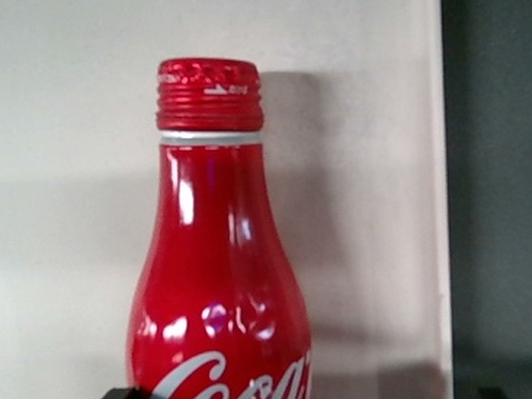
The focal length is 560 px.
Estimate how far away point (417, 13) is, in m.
0.165
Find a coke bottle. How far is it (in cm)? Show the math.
Location: (220, 340)
Edge pixels: (133, 308), (304, 305)
Size in pixels = √((304 − 133)² + (308 − 305)²) = 171 px
Physical size ≈ 4.4 cm
Distance from the camera = focal length × physical size ÷ size in pixels = 560 × 4.4 ÷ 171 = 14.4 cm
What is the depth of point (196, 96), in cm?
13.8
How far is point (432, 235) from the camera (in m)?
0.171
